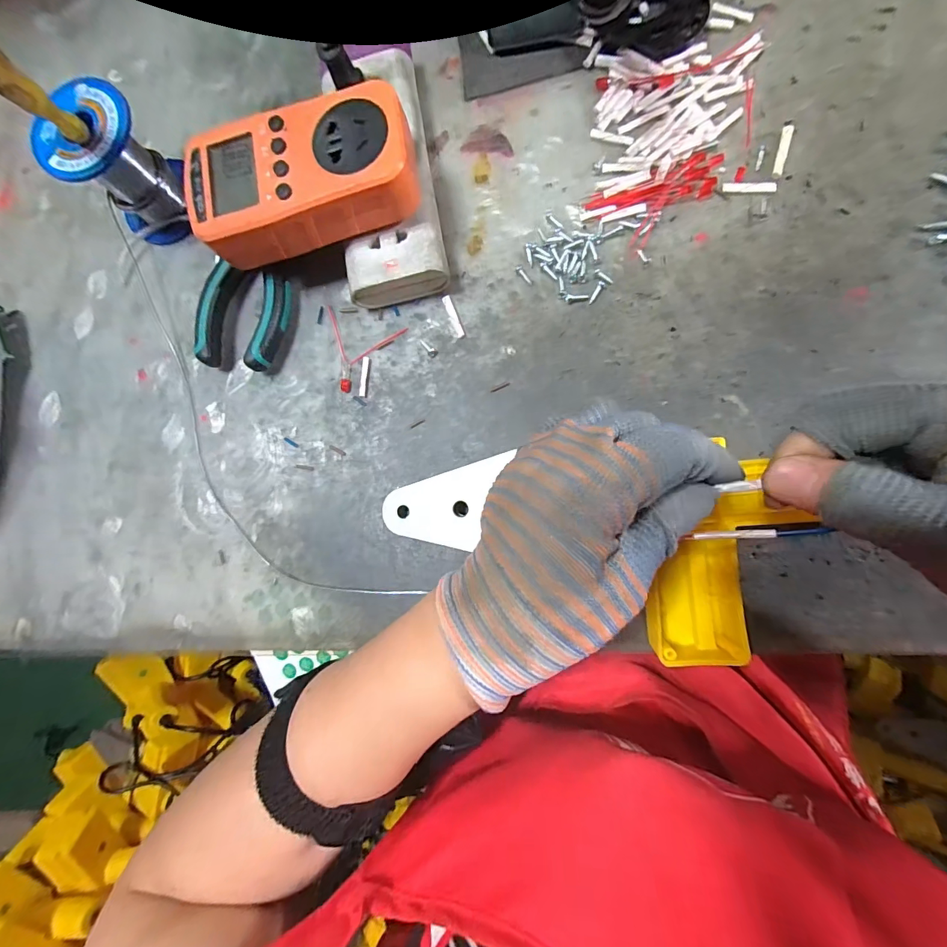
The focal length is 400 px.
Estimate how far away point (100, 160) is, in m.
0.237
